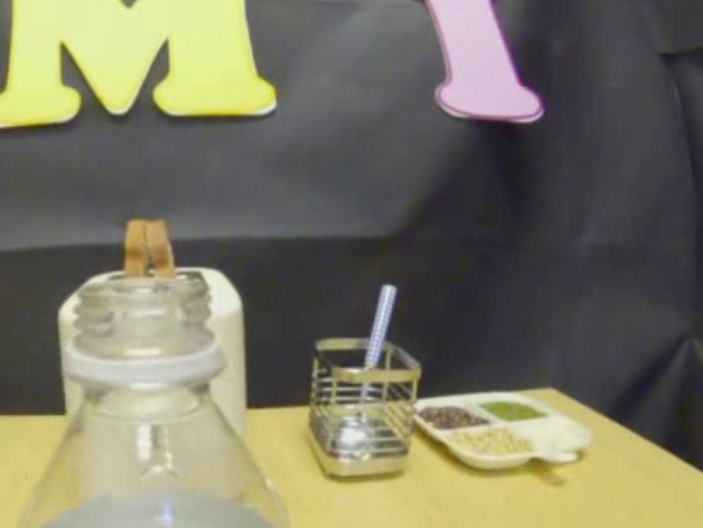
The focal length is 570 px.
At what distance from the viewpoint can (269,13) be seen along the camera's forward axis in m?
0.659

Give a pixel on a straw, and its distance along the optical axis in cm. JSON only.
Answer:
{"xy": [380, 324], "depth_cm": 51.0}

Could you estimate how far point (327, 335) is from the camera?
2.162 ft

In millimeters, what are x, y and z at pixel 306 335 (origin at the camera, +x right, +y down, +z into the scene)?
(-51, 93, 647)

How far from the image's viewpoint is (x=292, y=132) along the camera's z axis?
653 mm

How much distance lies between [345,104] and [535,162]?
286 millimetres

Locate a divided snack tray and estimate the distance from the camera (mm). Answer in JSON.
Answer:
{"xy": [503, 428], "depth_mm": 501}

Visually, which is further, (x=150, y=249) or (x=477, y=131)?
(x=477, y=131)

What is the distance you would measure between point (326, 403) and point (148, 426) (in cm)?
35.8

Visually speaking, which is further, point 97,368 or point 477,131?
point 477,131

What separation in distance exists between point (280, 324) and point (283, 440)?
182 millimetres

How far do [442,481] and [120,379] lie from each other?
14.94 inches

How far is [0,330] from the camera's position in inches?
20.59

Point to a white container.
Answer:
(225, 328)

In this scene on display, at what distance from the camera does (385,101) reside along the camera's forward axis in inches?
27.36

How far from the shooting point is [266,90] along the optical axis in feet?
2.126

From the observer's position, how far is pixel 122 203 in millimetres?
580

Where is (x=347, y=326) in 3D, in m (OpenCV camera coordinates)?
(-0.005, 0.083, 0.666)

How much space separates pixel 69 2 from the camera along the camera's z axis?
1.871ft

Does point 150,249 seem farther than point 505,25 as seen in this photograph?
No
